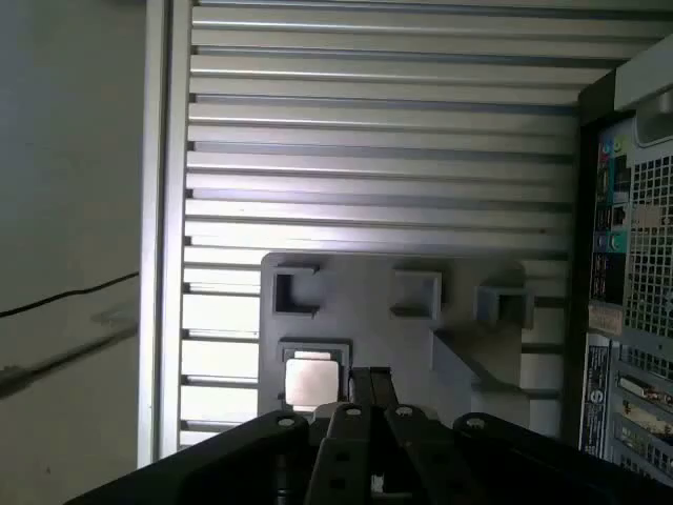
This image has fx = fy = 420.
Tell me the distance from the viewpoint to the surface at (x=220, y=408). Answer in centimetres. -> 35.6
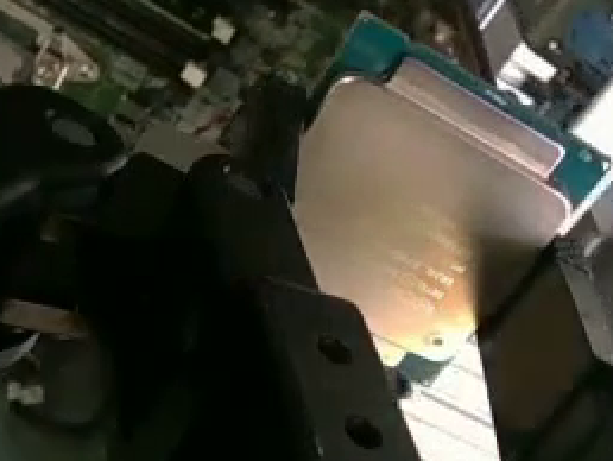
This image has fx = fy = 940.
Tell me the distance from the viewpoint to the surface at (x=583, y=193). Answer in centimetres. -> 13.9
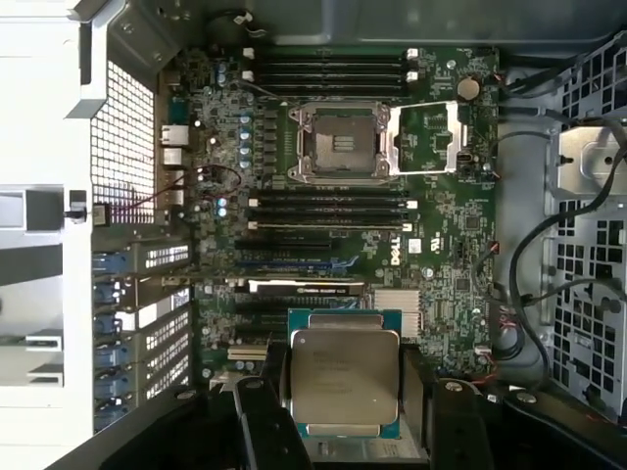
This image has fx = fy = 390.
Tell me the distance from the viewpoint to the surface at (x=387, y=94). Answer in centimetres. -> 35.7
